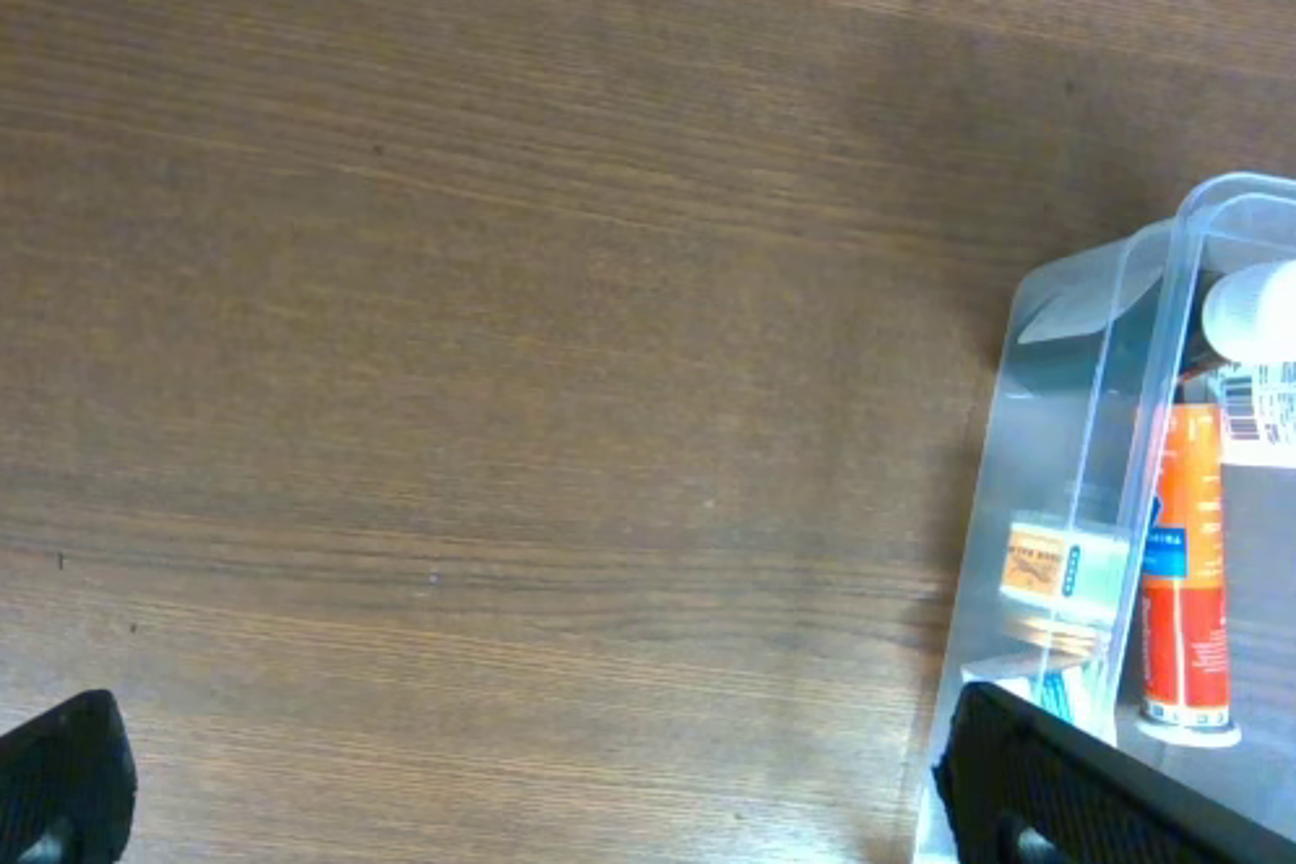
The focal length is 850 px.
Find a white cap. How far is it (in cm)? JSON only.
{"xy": [1281, 305], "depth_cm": 24.8}
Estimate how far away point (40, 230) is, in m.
0.328
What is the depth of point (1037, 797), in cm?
7.8
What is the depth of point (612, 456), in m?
0.348
